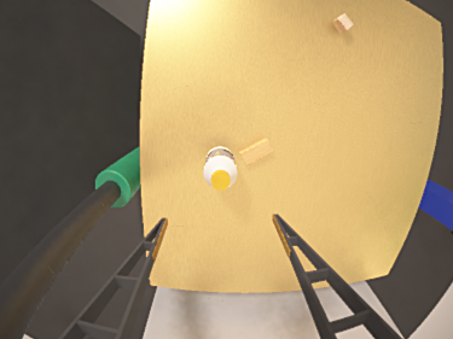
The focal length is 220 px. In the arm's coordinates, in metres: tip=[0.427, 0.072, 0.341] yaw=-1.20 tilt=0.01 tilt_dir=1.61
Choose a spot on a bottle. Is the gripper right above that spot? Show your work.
Bottle: pixel (220, 168)
Where the gripper would land: (218, 139)
Gap right in the picture: about 0.001 m
Gap up in the picture: about -0.028 m
Picture right, in the arm's axes = (cos(yaw), sin(yaw)) = (cos(-1.20), sin(-1.20)) = (0.362, -0.932)
Picture up, in the arm's axes = (-sin(yaw), cos(yaw)) = (0.932, 0.362)
Move = gap right * picture right + gap up * picture up = 0.001 * (0.362, -0.932) + (-0.028) * (0.932, 0.362) = (-0.026, -0.011) m
New position = tip + move = (0.427, 0.072) + (-0.026, -0.011) = (0.401, 0.061) m
Length of the move = sqrt((-0.026)^2 + (-0.011)^2) = 0.028 m
Lined up (within 0.02 m)? 0.028 >= 0.02, so no
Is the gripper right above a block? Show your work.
Block: pixel (256, 151)
Where the gripper would land: (218, 139)
Gap right in the picture: about 0.072 m
Gap up in the picture: about -0.023 m
Picture right, in the arm's axes = (cos(yaw), sin(yaw)) = (cos(-1.20), sin(-1.20)) = (0.362, -0.932)
Picture up, in the arm's axes = (-sin(yaw), cos(yaw)) = (0.932, 0.362)
Move = gap right * picture right + gap up * picture up = 0.072 * (0.362, -0.932) + (-0.023) * (0.932, 0.362) = (0.005, -0.075) m
New position = tip + move = (0.427, 0.072) + (0.005, -0.075) = (0.432, -0.003) m
Length of the move = sqrt(0.005^2 + (-0.075)^2) = 0.075 m
Lined up (within 0.02 m)? 0.075 >= 0.02, so no
